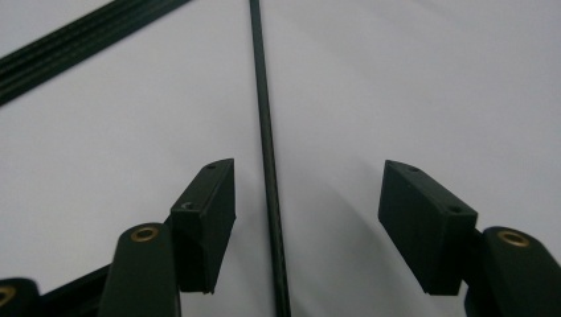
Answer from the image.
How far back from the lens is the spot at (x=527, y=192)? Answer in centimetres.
Around 12.3 cm.
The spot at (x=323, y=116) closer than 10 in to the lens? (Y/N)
Y.
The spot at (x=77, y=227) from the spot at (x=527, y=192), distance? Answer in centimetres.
Around 18.7 cm.
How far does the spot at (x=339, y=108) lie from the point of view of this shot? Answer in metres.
Around 0.141 m.
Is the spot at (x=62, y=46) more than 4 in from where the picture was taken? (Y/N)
Y.
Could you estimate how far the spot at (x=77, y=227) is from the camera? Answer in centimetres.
Around 11.1 cm.
